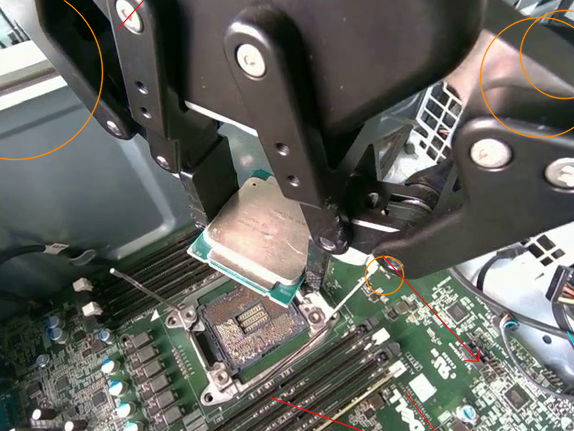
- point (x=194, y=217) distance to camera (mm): 150
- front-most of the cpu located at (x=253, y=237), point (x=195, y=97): point (x=195, y=97)
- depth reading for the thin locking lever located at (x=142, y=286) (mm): 255
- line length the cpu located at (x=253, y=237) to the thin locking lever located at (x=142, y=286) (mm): 149
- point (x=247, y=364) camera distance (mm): 229
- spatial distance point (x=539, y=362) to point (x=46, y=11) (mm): 300
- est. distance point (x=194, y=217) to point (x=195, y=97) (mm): 69
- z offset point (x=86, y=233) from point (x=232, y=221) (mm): 92
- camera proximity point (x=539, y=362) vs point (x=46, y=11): point (x=46, y=11)
